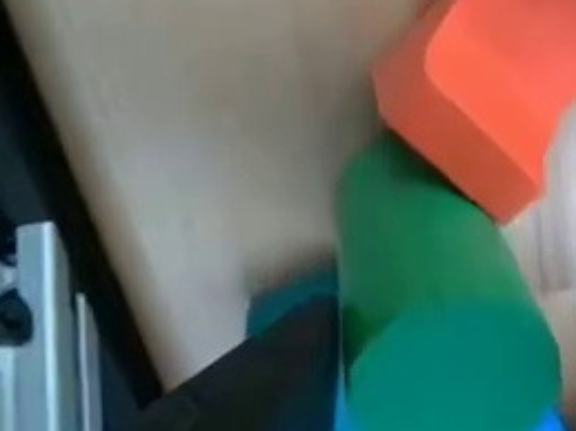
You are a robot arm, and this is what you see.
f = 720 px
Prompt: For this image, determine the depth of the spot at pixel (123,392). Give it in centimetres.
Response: Around 16.2 cm.

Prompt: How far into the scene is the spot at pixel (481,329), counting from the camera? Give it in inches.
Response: 3.5 in from the camera.

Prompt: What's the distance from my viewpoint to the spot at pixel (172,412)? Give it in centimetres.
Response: 6.9 cm.

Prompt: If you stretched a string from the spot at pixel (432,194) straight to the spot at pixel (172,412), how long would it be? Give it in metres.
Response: It comes to 0.060 m.

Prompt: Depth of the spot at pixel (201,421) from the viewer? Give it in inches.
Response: Looks like 2.7 in.

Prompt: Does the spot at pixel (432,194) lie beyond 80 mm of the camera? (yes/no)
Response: Yes.

